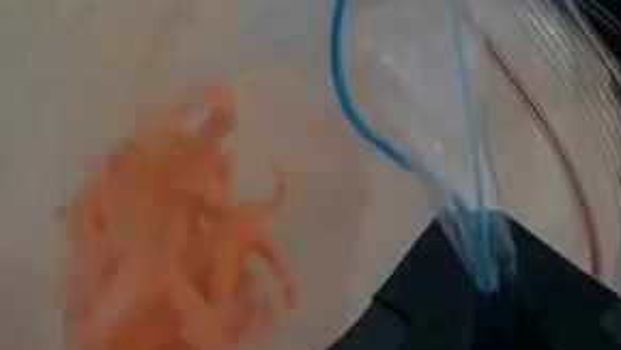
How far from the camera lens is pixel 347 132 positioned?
0.411 meters

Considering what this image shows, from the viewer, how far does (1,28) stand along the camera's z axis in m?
0.322

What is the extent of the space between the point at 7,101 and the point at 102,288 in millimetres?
89

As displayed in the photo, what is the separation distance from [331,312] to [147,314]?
0.096 metres

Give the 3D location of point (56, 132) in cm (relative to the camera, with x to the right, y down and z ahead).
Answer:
(-10.8, -2.0, 32.1)

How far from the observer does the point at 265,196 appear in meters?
0.367

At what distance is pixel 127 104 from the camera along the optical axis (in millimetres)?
343

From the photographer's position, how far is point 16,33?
0.325 meters

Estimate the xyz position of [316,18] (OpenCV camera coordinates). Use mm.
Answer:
(5, -97, 429)

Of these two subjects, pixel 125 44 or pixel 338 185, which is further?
pixel 338 185

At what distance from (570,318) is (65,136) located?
0.288 m

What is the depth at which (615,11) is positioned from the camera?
623 millimetres

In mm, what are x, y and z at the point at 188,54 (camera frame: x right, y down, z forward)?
(-62, -63, 369)

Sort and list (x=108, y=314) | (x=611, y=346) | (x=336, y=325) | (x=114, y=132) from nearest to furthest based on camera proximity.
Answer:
(x=611, y=346)
(x=108, y=314)
(x=114, y=132)
(x=336, y=325)

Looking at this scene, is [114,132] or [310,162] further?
[310,162]

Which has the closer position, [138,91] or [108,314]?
[108,314]

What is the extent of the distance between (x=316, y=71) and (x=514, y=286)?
344mm

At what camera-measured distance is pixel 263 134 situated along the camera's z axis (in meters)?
0.379

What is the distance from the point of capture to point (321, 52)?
42.1cm

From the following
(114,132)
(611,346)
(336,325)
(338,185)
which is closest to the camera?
(611,346)

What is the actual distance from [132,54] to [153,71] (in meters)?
0.013

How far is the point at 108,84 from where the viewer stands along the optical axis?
34.1 centimetres
